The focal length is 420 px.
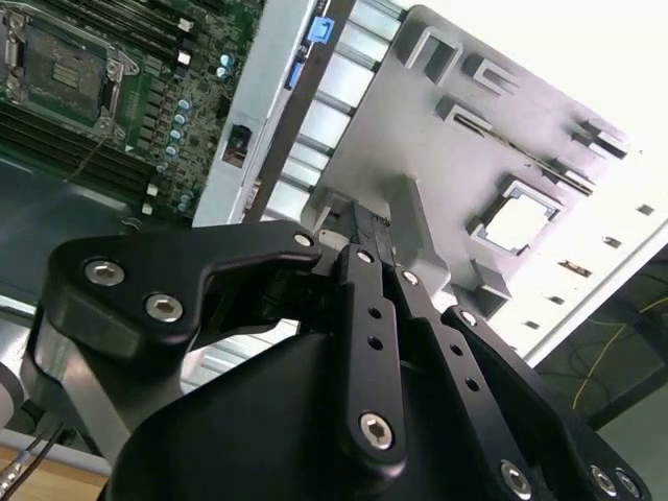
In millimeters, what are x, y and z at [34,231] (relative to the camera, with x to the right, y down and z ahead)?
(-222, -12, 306)

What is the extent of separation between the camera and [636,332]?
1487mm

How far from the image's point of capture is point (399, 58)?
1.030ft

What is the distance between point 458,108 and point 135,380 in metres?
0.302

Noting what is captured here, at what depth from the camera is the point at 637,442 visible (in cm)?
164.5

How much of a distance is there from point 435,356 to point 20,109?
39.1 cm

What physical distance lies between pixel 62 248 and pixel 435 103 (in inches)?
12.32

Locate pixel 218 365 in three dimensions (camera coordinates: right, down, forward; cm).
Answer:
(-13.9, 14.4, 50.2)

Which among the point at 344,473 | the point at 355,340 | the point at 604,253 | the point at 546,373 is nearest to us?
the point at 344,473

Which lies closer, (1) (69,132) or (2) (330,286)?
(2) (330,286)

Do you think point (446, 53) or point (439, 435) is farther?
point (446, 53)

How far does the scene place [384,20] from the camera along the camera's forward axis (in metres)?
0.307

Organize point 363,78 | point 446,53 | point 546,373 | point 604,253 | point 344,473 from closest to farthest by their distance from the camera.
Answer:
point 344,473 → point 446,53 → point 363,78 → point 604,253 → point 546,373

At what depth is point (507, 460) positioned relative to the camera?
69 mm

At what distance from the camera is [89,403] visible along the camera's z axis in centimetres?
6.9

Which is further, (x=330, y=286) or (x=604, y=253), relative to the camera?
(x=604, y=253)

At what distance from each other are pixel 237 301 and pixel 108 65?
11.50 inches

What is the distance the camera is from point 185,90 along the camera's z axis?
32.2cm

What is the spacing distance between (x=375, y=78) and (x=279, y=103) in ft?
0.481

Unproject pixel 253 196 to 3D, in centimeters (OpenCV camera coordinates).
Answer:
(-6.8, -4.4, 35.7)

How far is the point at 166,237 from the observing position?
0.090 meters

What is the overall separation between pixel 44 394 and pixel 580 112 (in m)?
0.385

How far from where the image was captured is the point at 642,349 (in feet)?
5.040
